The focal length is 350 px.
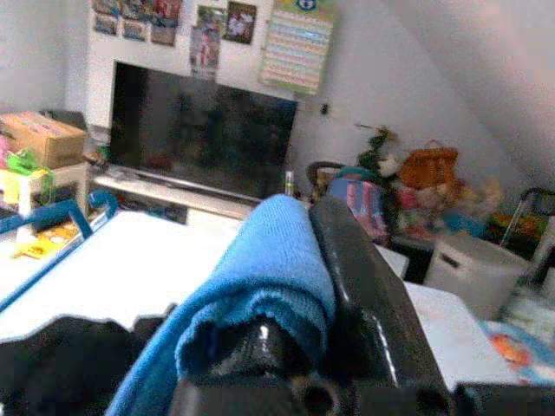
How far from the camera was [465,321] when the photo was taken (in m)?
0.69

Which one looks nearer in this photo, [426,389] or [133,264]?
[426,389]

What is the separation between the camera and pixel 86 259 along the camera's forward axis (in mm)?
588

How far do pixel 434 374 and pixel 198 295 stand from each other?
0.05m

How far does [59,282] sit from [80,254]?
8.9cm

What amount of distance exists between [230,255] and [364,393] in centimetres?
3.5

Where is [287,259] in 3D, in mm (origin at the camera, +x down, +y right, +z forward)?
(10, 2, 66)

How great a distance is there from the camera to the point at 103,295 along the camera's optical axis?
516mm

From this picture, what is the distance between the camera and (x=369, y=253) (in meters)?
0.07

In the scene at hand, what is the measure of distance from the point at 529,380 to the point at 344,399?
5.448 ft

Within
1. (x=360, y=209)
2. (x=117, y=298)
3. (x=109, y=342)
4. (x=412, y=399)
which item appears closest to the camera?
(x=412, y=399)

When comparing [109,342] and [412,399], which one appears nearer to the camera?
[412,399]

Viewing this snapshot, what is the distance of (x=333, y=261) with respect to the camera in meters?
0.07

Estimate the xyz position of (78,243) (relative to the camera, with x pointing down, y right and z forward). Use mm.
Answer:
(72, -358, 628)

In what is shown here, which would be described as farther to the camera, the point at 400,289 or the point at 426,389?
the point at 400,289

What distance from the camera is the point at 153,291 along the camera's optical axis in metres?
0.55

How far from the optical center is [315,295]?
63 millimetres

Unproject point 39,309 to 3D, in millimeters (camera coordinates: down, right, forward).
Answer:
(139, -313, 460)

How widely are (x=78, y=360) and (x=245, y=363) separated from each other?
307mm

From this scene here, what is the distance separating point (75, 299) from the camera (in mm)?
493

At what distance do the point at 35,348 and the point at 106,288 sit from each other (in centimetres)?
23.9

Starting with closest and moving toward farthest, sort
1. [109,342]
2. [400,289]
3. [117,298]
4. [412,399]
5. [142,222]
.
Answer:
[412,399]
[400,289]
[109,342]
[117,298]
[142,222]

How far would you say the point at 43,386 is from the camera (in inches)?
11.04
